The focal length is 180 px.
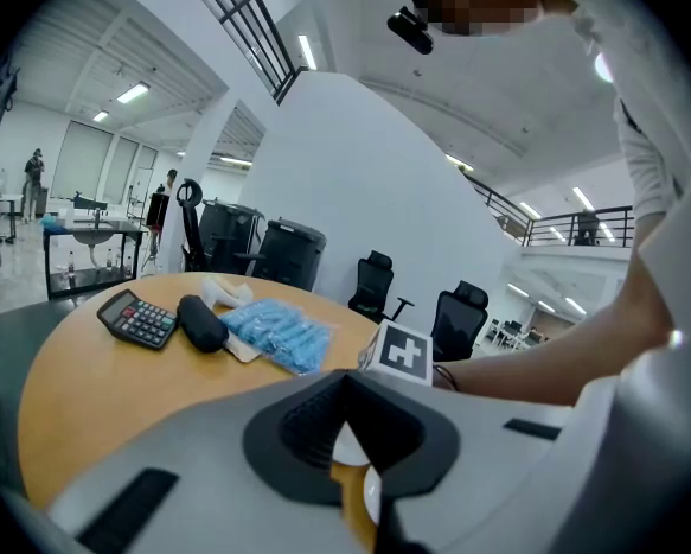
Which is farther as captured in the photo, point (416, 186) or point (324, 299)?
point (416, 186)

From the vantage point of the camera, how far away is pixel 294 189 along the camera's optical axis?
2.195 metres

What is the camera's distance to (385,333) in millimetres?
187

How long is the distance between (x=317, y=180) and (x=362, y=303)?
5.439 ft

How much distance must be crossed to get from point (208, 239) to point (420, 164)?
8.698ft

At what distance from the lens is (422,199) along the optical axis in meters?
2.113

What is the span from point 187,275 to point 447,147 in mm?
5936

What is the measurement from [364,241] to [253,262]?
132.7cm

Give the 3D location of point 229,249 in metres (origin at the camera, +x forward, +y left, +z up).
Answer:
(1.611, 1.166, 0.280)

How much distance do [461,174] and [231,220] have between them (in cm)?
289.1

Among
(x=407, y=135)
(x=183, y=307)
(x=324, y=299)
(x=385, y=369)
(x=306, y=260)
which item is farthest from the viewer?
(x=407, y=135)

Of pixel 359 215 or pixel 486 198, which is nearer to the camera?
pixel 359 215

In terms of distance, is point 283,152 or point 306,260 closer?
point 306,260

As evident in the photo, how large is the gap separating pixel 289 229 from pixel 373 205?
1.161 meters

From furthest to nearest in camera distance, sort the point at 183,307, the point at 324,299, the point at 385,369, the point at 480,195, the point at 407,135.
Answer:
1. the point at 480,195
2. the point at 407,135
3. the point at 324,299
4. the point at 183,307
5. the point at 385,369

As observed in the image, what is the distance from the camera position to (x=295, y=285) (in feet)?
5.484

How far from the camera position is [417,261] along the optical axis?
7.289 feet

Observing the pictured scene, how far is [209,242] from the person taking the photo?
1.498m

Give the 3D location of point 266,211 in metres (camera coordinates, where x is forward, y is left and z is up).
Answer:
(2.258, 1.081, 0.895)

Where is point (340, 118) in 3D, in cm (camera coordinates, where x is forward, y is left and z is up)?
(202.1, 6.8, 221.0)

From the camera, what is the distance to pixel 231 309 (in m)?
0.444

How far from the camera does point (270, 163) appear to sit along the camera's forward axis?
2.178 metres

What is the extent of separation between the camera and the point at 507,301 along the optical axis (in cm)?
458.5
